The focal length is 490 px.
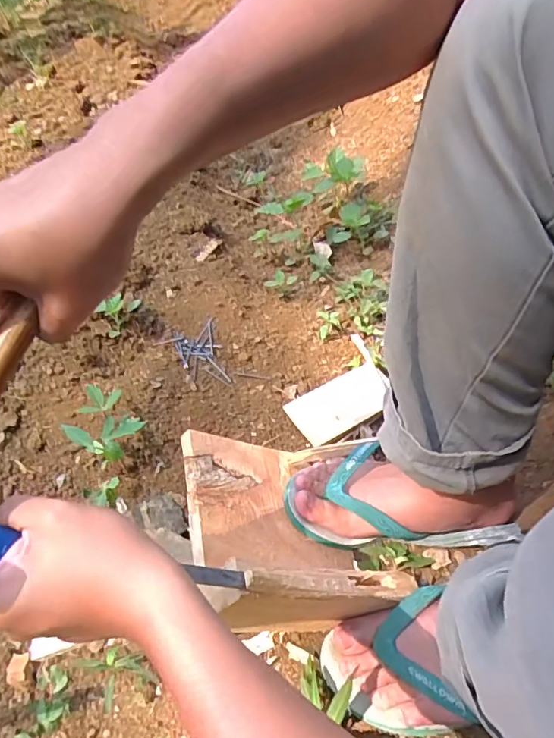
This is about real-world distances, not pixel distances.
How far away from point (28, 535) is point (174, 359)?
0.430 meters

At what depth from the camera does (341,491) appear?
21.21 inches

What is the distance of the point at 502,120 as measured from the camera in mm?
267

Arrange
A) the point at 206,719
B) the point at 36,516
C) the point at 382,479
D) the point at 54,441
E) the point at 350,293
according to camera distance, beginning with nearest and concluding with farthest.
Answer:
1. the point at 206,719
2. the point at 36,516
3. the point at 382,479
4. the point at 54,441
5. the point at 350,293

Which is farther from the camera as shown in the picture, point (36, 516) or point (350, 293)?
point (350, 293)

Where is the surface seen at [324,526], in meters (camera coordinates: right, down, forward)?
(0.051, 0.172, 0.532)

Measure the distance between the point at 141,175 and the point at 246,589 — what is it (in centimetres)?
28.9

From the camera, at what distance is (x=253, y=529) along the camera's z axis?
49.6 cm

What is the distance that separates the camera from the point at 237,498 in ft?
1.669

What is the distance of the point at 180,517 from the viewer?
1.910 feet

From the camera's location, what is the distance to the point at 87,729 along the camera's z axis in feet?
1.556

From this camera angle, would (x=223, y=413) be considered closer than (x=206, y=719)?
No

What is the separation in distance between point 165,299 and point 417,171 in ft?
1.644

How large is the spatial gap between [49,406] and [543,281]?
605 millimetres

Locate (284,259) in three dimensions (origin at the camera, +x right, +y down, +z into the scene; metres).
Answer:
(0.014, -0.222, 0.995)

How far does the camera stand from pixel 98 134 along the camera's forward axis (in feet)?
0.762

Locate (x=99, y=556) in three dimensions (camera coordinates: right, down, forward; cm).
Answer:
(-9.7, 10.3, 26.4)

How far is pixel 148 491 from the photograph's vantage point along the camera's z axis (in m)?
0.610

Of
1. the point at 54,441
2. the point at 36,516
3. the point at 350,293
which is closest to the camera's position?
the point at 36,516

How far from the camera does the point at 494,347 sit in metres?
0.346

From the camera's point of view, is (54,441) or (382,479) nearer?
(382,479)

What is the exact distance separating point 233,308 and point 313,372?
15.7 centimetres

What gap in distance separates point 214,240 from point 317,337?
10.02 inches
